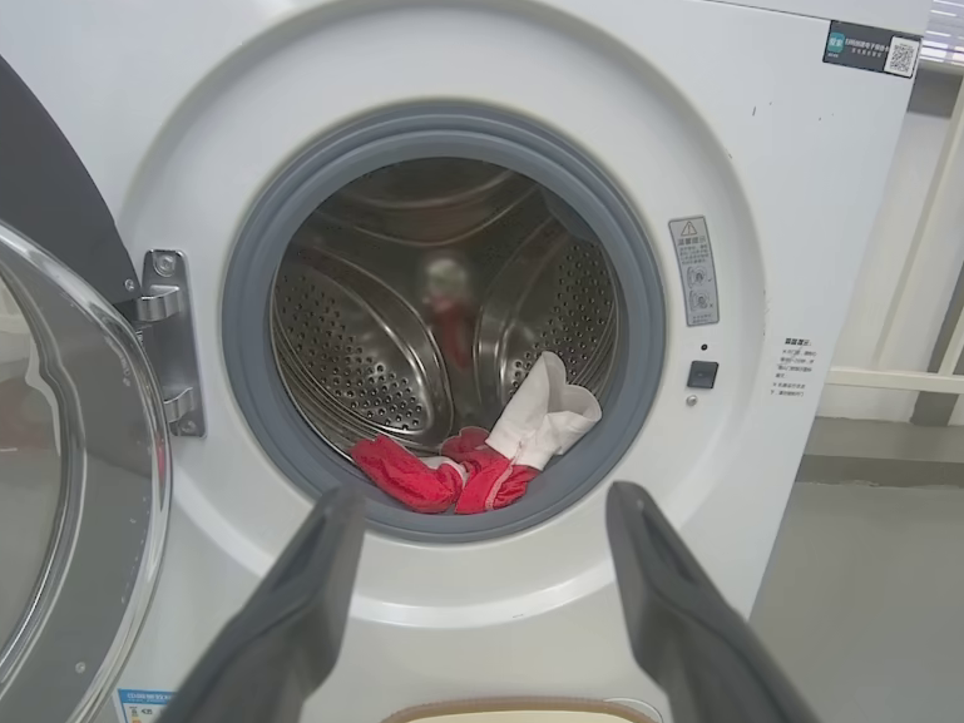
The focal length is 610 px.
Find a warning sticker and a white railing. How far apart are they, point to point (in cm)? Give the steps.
Warning sticker: at (691, 238), depth ≈ 44.4 cm
White railing: at (864, 370), depth ≈ 152.0 cm
Difference in the image plane ≈ 80.9 cm
Depth difference = 152.0 - 44.4 = 107.6 cm
Distance = √(difference in the image plane² + depth difference²) = √(80.9² + 107.6²) = 134.6 cm
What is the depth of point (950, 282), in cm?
148.0
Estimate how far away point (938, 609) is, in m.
1.013
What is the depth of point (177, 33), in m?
0.357
